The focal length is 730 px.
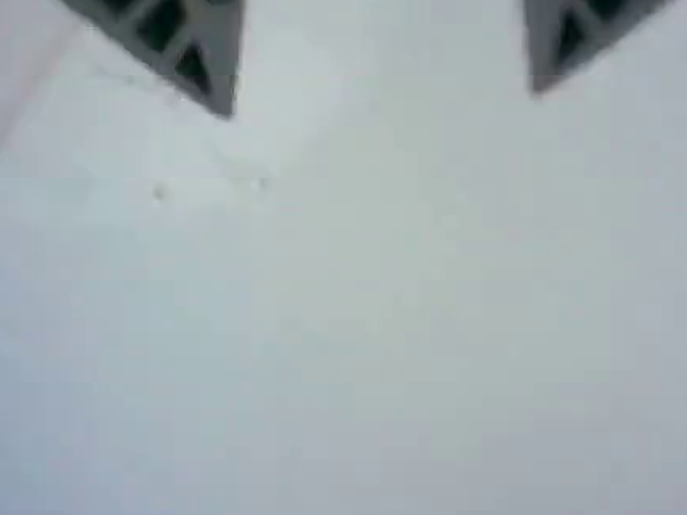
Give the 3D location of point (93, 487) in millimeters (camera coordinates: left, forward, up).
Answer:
(73, 210, -67)

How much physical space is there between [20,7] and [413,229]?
12.3 centimetres

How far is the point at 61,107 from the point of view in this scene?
189 millimetres

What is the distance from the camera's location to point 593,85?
0.208 metres

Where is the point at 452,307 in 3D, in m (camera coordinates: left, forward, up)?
(-0.031, 0.215, -0.014)

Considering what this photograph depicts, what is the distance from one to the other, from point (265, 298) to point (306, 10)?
0.080m

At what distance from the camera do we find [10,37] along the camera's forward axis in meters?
0.183

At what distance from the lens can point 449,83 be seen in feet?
0.665

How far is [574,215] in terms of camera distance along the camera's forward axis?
0.705ft

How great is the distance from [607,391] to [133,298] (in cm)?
14.0

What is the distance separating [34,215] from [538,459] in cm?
16.2

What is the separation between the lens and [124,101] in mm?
191

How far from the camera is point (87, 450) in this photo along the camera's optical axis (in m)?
0.208

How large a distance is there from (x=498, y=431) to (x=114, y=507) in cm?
11.5

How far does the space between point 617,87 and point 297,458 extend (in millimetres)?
139

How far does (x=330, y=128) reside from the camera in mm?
200

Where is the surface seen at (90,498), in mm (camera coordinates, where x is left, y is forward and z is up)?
(74, 211, -71)

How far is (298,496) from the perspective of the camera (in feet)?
0.721
